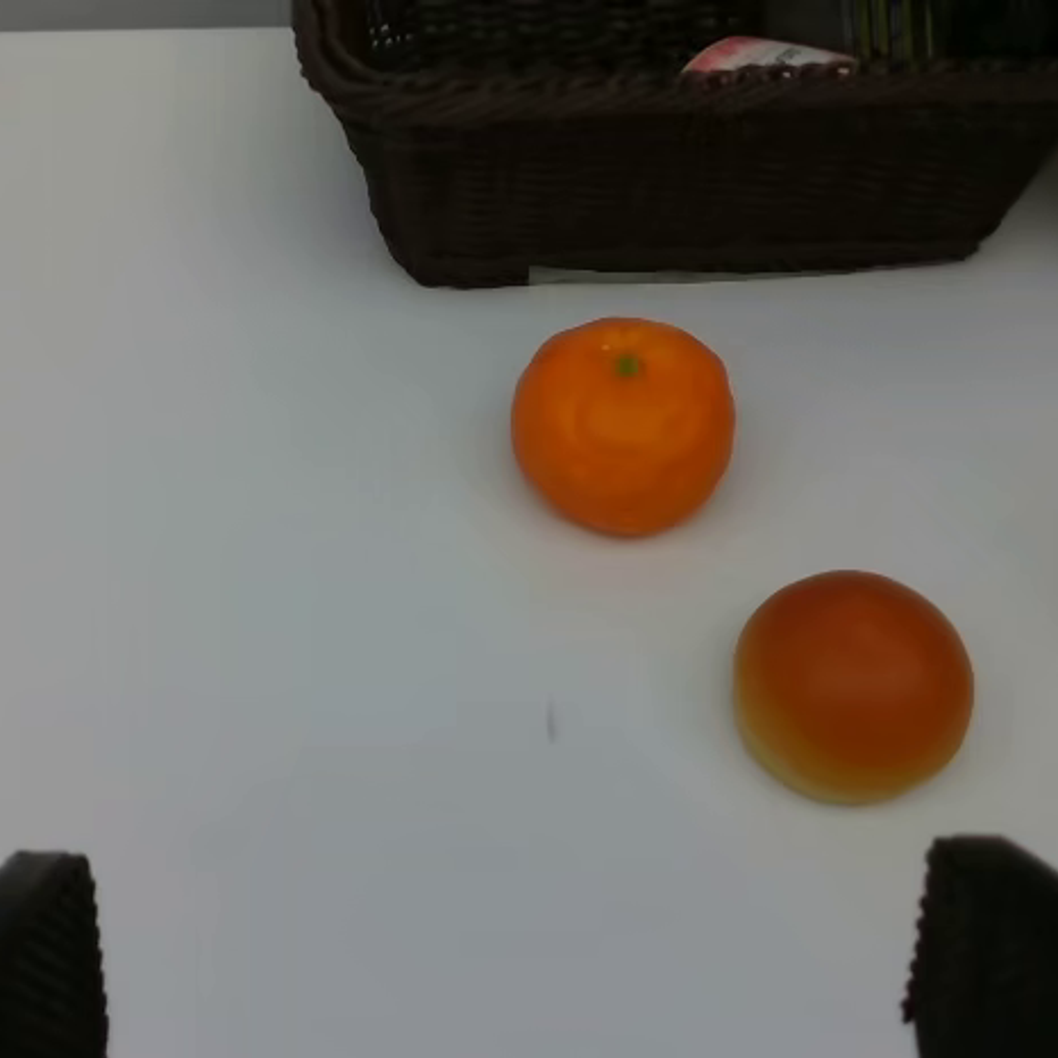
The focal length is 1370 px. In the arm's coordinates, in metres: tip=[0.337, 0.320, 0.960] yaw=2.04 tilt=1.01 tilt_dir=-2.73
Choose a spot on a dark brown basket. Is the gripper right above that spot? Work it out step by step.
Dark brown basket: at (530, 135)
Where the gripper would land: below the picture
Gap right in the picture ≈ 0.035 m
Gap up in the picture ≈ 0.314 m
Picture right, in the arm's axes = (cos(yaw), sin(yaw)) = (cos(2.04), sin(2.04)) = (-0.452, 0.892)
Picture up, in the arm's axes = (-sin(yaw), cos(yaw)) = (-0.892, -0.452)
Move = gap right × picture right + gap up × picture up = 0.035 × (-0.452, 0.892) + 0.314 × (-0.892, -0.452) = (-0.296, -0.111) m
Target = tip + move = (0.337, 0.320) + (-0.296, -0.111) = (0.041, 0.209) m
Distance to move = √((-0.296)² + (-0.111)²) = 0.316 m
Lined up (within 0.02 m)? 0.316 ≥ 0.02, so no
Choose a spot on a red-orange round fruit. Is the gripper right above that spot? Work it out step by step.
Red-orange round fruit: at (625, 402)
Where the gripper would land: below the picture
Gap right in the picture ≈ 0.065 m
Gap up in the picture ≈ 0.227 m
Picture right, in the arm's axes = (cos(yaw), sin(yaw)) = (cos(2.04), sin(2.04)) = (-0.452, 0.892)
Picture up, in the arm's axes = (-sin(yaw), cos(yaw)) = (-0.892, -0.452)
Move = gap right × picture right + gap up × picture up = 0.065 × (-0.452, 0.892) + 0.227 × (-0.892, -0.452) = (-0.232, -0.045) m
Target = tip + move = (0.337, 0.320) + (-0.232, -0.045) = (0.105, 0.275) m
Distance to move = √((-0.232)² + (-0.045)²) = 0.236 m
Lined up (within 0.02 m)? 0.236 ≥ 0.02, so no
